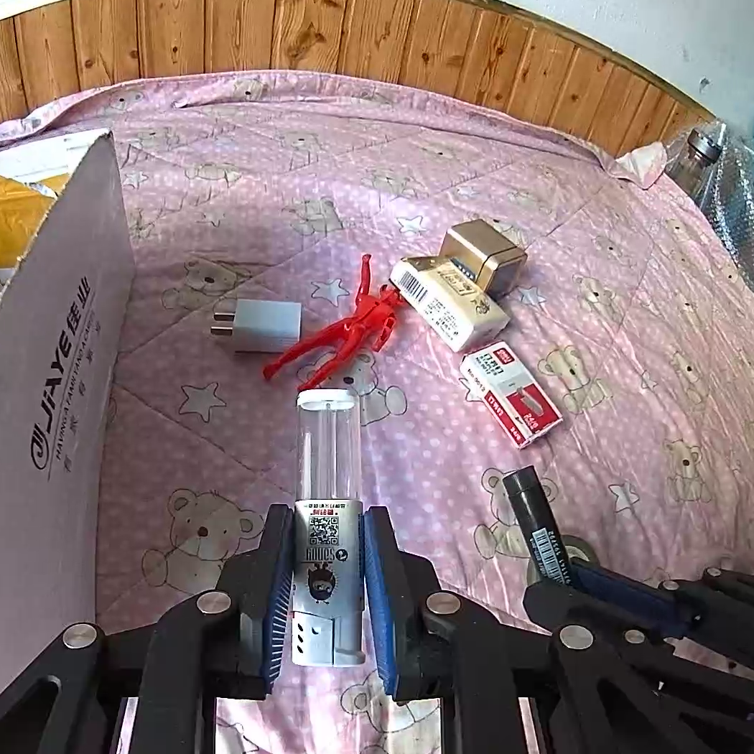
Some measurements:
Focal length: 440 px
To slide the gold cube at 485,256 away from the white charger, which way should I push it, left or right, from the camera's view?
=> right
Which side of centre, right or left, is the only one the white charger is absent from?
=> right
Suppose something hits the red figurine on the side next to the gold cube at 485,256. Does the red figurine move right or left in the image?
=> left
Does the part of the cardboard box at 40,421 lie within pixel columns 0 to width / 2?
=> yes
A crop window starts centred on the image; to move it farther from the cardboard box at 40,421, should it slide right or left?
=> right
